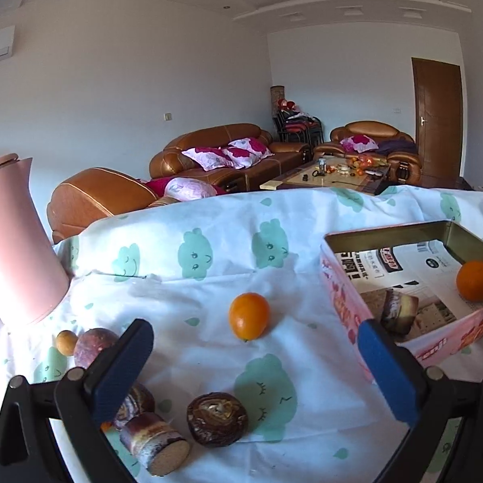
If tape were laid horizontally from the left edge of the picture, which would it reach only using more tape, the purple round fruit at column 94, row 340 or the orange at column 249, row 314?
a. the orange
b. the purple round fruit
a
Working leftmost-first in the camera view, which should be grasped before the other, the orange at column 249, row 314 or the purple round fruit at column 94, row 340?
a. the orange
b. the purple round fruit
b
